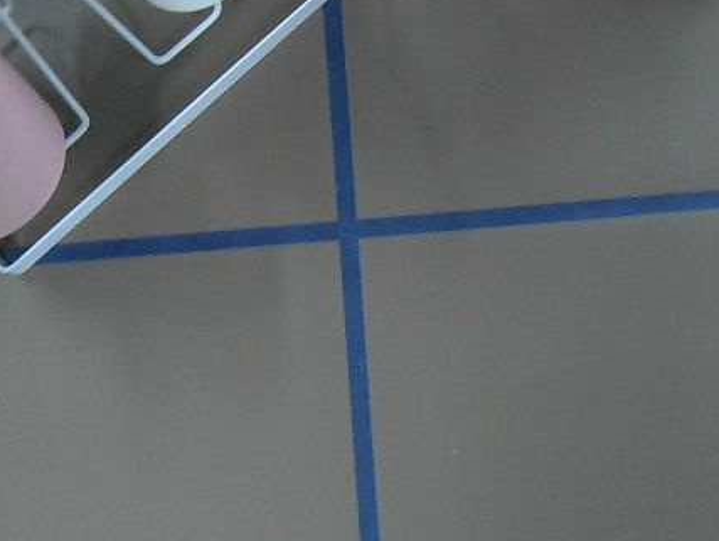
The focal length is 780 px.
### Distance of point column 480, row 88 from the lens? (in cm)
41.0 cm

### Distance of point column 101, row 115 from the lens? (in cm)
41.0 cm

### Distance of point column 244, row 277 from the lens? (in cm)
40.0 cm

### Distance of point column 563, row 63 from the lens? (in cm)
41.1 cm

### Distance of point column 681, row 179 from the lens? (in cm)
40.2 cm

### Distance of point column 78, row 22 from the lens? (in cm)
41.6 cm

### camera to point column 713, row 472 distance pls
(in cm)
38.4 cm

